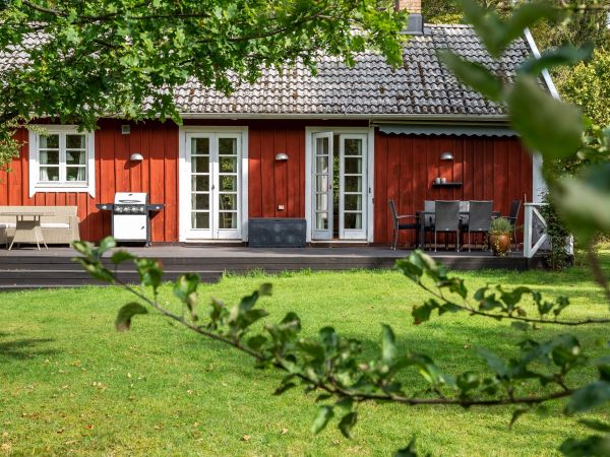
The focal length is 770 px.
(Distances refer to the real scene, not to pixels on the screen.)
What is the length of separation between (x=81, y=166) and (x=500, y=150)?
8091 millimetres

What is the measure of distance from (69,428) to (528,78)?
4668 millimetres

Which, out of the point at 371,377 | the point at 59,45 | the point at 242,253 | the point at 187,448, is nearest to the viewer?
the point at 371,377

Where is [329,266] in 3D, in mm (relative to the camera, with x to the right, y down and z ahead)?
(396, 606, 12238)

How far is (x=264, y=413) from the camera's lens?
193 inches

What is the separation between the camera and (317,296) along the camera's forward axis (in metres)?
9.82

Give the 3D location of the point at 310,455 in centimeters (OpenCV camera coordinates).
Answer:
(3, 122, 415)

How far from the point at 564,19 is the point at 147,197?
13866 millimetres

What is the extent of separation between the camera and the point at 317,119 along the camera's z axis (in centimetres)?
1464

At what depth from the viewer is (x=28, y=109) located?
5.22 m

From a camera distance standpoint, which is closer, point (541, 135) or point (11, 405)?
point (541, 135)

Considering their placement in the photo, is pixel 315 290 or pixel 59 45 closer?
pixel 59 45

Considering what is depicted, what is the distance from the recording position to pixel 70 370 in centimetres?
613

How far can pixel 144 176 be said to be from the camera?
1485 centimetres

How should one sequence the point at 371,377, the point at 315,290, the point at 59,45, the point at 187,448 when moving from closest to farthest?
the point at 371,377, the point at 187,448, the point at 59,45, the point at 315,290

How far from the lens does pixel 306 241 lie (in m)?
14.7

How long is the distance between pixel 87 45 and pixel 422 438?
3.32 m

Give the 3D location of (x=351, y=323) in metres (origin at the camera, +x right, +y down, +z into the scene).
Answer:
(0.47, 0.98, 7.89)

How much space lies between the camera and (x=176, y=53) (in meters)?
5.21

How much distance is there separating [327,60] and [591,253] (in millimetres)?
15771

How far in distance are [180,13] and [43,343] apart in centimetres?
368

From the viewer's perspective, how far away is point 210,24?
5098mm
